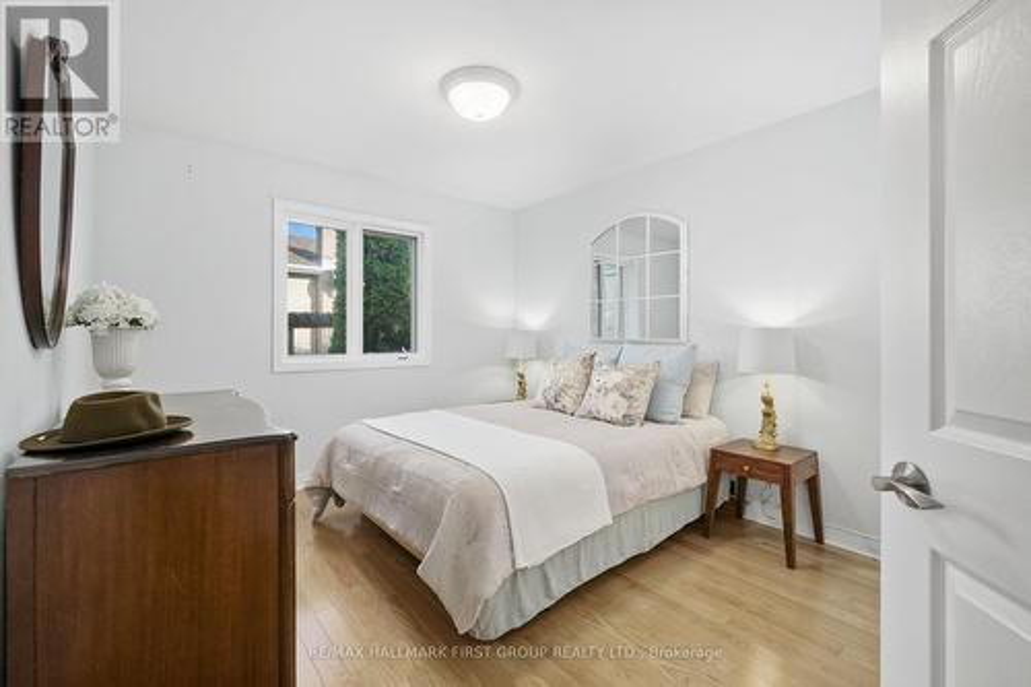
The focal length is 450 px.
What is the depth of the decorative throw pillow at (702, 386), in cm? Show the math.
Endpoints: (707, 362), (694, 419)
Physical span ≈ 38.9 cm
Span in the image = √((707 − 694)² + (419 − 362)²) = 58 px
Distance from the camera = focal length × physical span / span in the image = 450 × 38.9 / 58 = 301.8 cm
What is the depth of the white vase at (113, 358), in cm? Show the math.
Endpoints: (116, 327), (116, 389)
Physical span ≈ 21.0 cm
Span in the image = 389 − 327 = 62 px
Distance from the camera = focal length × physical span / span in the image = 450 × 21.0 / 62 = 152.4 cm
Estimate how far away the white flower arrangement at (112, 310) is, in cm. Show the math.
Endpoints: (66, 313), (158, 312)
Physical span ≈ 29.4 cm
Span in the image = √((158 − 66)² + (313 − 312)²) = 92 px
Distance from the camera = focal length × physical span / span in the image = 450 × 29.4 / 92 = 143.8 cm
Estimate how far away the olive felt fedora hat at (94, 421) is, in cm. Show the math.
Endpoints: (18, 445), (191, 418)
Physical span ≈ 36.7 cm
Span in the image = √((191 − 18)² + (445 − 418)²) = 175 px
Distance from the camera = focal length × physical span / span in the image = 450 × 36.7 / 175 = 94.4 cm
